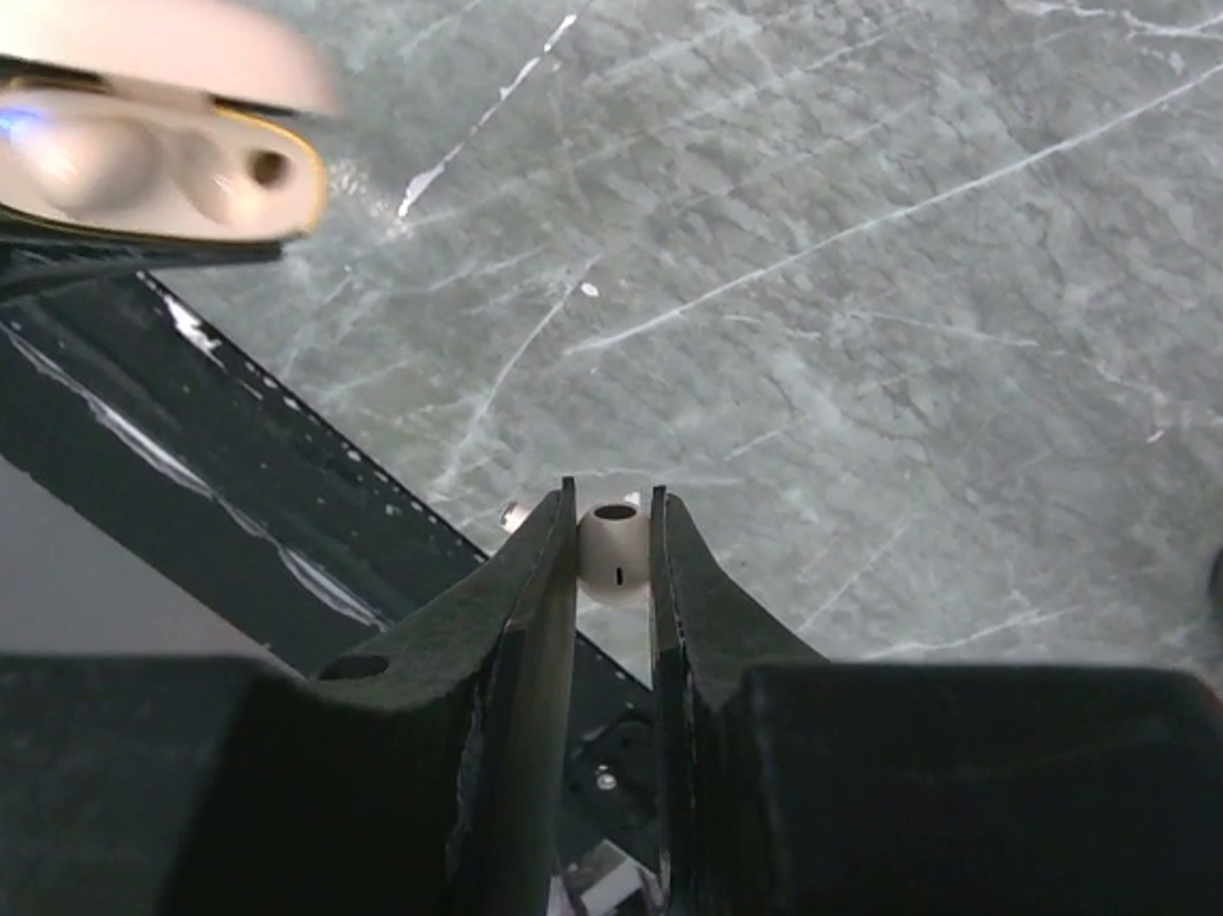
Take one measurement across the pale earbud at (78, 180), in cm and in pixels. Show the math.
True span ≈ 1.4 cm
Edges: (78, 120), (78, 214)
Span in pixels = 214 - 120 = 94 px
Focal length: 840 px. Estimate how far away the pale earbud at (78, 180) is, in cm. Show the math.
Depth = focal length · true span / span in pixels = 840 · 1.4 / 94 = 12.5 cm
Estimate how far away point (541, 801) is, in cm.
9.8
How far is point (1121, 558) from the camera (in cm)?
43.9
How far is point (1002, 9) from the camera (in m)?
0.36
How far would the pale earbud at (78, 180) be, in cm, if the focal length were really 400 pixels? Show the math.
Depth = focal length · true span / span in pixels = 400 · 1.4 / 94 = 6.0 cm
